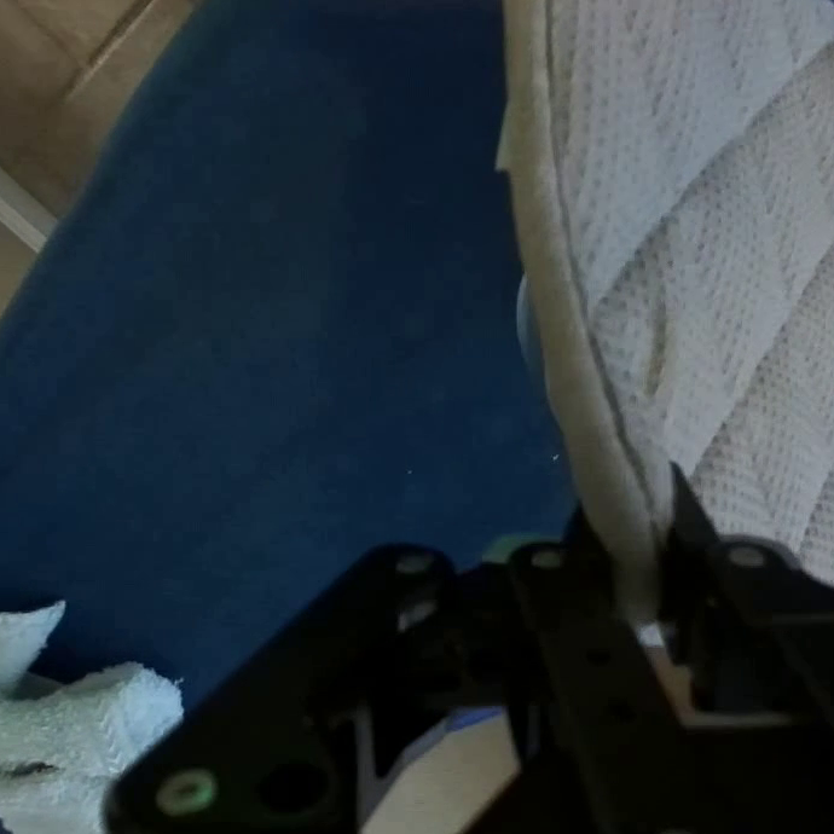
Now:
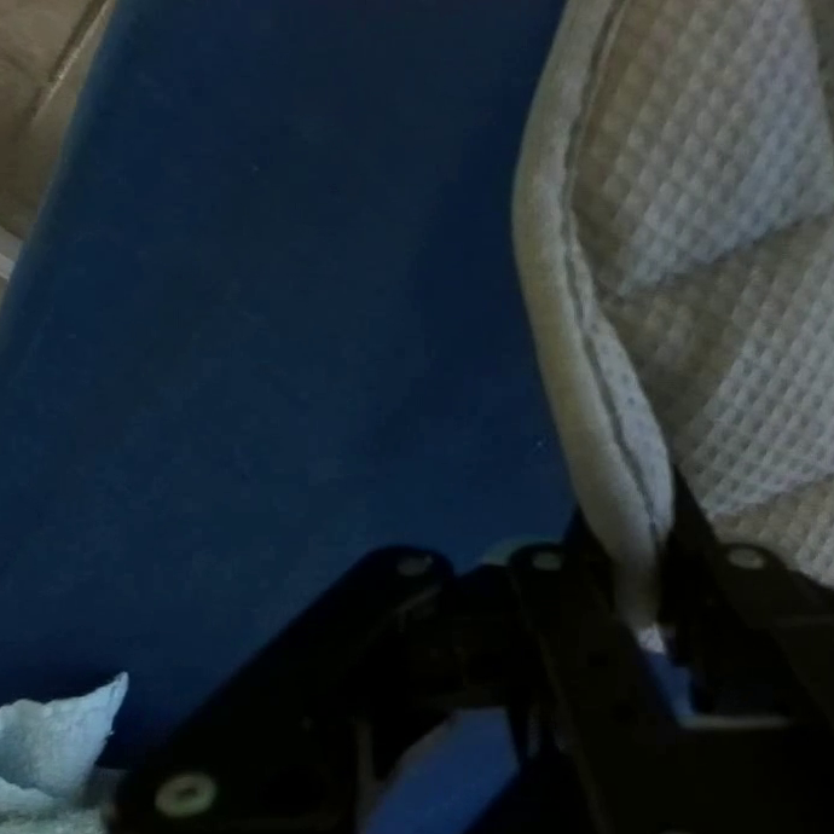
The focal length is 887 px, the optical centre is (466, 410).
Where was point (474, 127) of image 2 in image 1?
[379, 225]
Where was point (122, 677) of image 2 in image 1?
[61, 604]
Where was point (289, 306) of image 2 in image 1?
[226, 336]
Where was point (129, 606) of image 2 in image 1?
[74, 546]
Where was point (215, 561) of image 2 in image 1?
[146, 521]
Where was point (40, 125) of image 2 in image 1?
[74, 101]
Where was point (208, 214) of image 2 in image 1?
[173, 260]
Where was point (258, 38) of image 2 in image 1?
[225, 140]
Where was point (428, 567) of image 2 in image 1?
on the gripper
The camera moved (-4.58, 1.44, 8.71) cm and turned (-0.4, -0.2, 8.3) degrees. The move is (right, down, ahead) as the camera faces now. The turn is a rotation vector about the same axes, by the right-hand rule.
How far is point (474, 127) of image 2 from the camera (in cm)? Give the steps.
Same point in image 1: (379, 225)
Lens distortion: small
With the camera's turn undone = (379, 225) rotated by (0.4, 0.2, -8.3) degrees = (356, 233)
Disparity in x = 356 - 474 = -118 px
Pixels from centre = 356 - 466 = -110 px
Depth = (focal length * move right - pixels from centre * move ahead) / disparity = (887 * (-4.58) - (-110) * 8.71) / (-118) = (-4062.46 - (-958.1)) / (-118) = -3104.36 / (-118) = 26.3 cm
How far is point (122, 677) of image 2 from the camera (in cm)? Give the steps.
Same point in image 1: (61, 604)
Lens distortion: small
With the camera's turn undone = (61, 604) rotated by (0.4, 0.2, -8.3) degrees = (97, 653)
Disparity in x = 97 - 122 = -25 px
Pixels from centre = 97 - 466 = -369 px
Depth = (focal length * move right - pixels from centre * move ahead) / disparity = (887 * (-4.58) - (-369) * 8.71) / (-25) = (-4062.46 - (-3213.99)) / (-25) = -848.47 / (-25) = 33.9 cm
